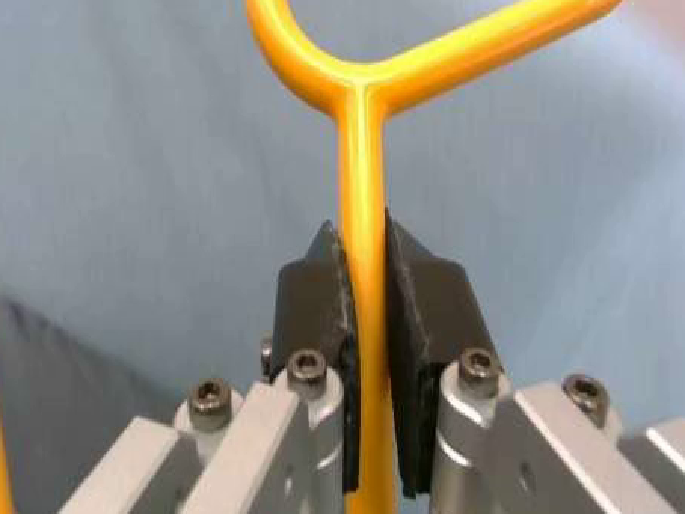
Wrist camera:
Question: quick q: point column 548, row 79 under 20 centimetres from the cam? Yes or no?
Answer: no

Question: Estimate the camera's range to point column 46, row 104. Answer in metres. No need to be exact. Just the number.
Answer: 0.38

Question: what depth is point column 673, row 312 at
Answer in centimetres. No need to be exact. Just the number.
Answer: 31

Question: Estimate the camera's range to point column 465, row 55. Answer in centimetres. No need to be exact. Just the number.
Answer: 13

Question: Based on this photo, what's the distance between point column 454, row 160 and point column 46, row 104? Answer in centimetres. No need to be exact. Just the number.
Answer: 32

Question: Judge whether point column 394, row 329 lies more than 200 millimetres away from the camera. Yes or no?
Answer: no

